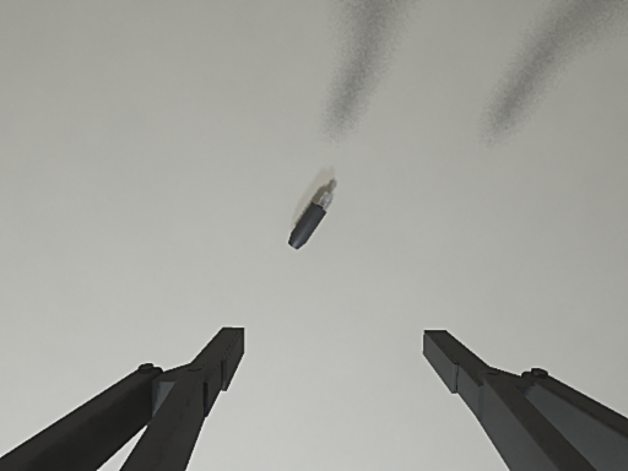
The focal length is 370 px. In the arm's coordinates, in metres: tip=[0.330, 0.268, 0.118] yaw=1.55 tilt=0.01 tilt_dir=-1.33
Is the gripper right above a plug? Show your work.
Plug: pixel (308, 222)
Spot straight below the gripper: (327, 290)
Offset right in the image ≈ -0.013 m
Offset up in the image ≈ 0.048 m
Image right, in the arm's axes = (cos(yaw), sin(yaw)) = (cos(1.55), sin(1.55)) = (0.021, 1.000)
Image up, in the arm's axes = (-sin(yaw), cos(yaw)) = (-1.000, 0.021)
Move = offset right × image right + offset up × image up = -0.013 × (0.021, 1.000) + 0.048 × (-1.000, 0.021) = (-0.048, -0.012) m
Target = tip + move = (0.330, 0.268) + (-0.048, -0.012) = (0.282, 0.256) m
Distance to move = √((-0.048)² + (-0.012)²) = 0.049 m
Lined up (within 0.02 m)? 0.049 ≥ 0.02, so no
